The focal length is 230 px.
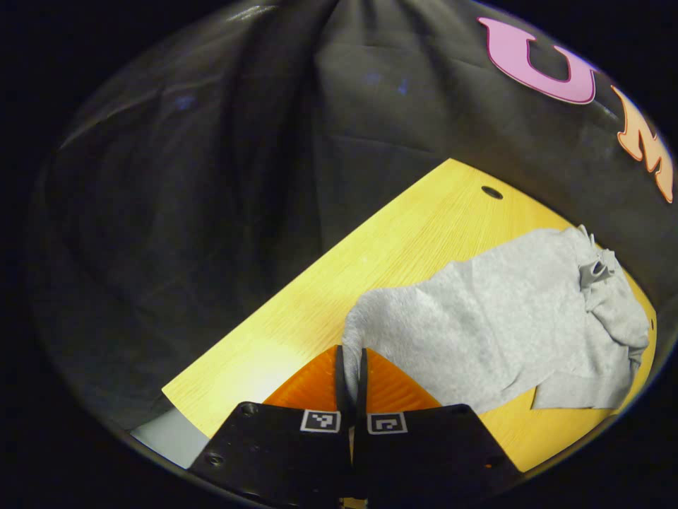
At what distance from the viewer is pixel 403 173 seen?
23.92 inches

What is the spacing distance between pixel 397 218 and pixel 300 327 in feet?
0.66

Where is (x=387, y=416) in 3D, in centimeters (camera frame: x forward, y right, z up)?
(6.2, 1.6, -6.7)

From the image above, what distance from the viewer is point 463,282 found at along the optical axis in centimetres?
20.2

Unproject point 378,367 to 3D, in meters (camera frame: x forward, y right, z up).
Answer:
(0.110, 0.021, -0.071)

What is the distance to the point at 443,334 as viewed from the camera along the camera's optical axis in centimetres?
16.5

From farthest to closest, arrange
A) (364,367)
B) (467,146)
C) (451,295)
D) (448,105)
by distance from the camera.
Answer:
(467,146), (448,105), (451,295), (364,367)

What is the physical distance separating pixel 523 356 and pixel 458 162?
564mm

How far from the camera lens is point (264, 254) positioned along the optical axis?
2.048 ft

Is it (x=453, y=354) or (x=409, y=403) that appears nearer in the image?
(x=409, y=403)

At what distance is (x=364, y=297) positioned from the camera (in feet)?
0.58

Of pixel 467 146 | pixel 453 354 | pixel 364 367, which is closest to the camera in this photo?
pixel 364 367

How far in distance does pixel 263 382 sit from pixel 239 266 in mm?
456

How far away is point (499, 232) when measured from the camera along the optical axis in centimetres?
28.6

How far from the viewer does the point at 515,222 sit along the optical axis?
1.042 ft

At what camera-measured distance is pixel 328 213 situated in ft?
2.68

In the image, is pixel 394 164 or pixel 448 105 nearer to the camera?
pixel 448 105

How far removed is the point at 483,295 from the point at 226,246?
0.50m

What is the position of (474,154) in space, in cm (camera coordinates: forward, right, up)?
(47.0, 35.5, 30.8)

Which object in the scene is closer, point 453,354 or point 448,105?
point 453,354

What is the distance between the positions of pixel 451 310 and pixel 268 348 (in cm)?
16.2

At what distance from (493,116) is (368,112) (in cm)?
33.7

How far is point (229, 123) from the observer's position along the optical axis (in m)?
0.30
